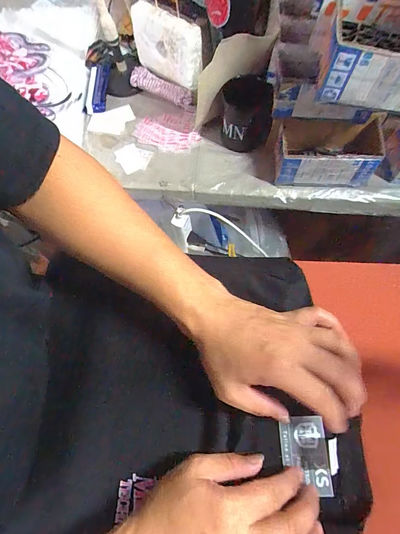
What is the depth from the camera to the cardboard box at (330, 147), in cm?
52.6
